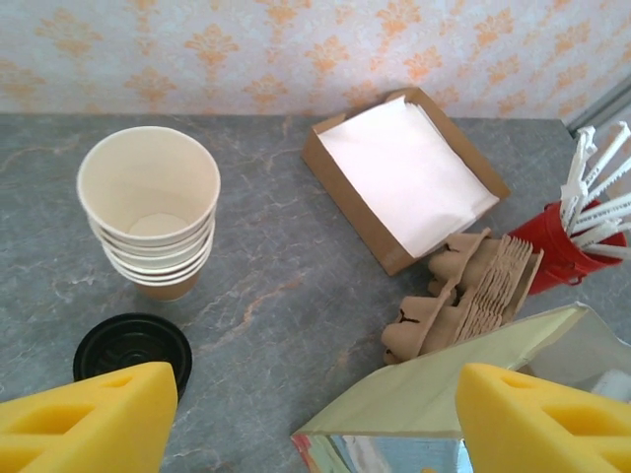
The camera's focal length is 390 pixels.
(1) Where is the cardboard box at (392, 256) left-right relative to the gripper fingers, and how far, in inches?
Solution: 3.6 right
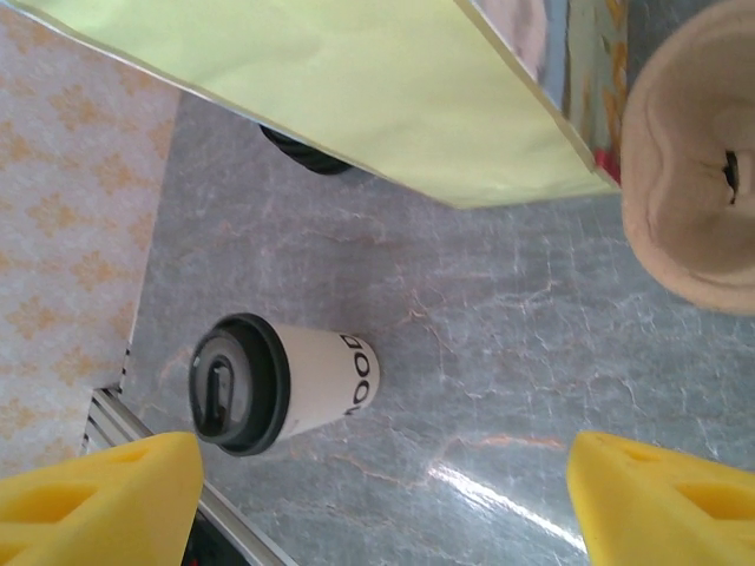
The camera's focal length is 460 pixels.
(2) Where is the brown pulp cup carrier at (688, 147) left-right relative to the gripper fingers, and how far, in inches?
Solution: 4.5 right
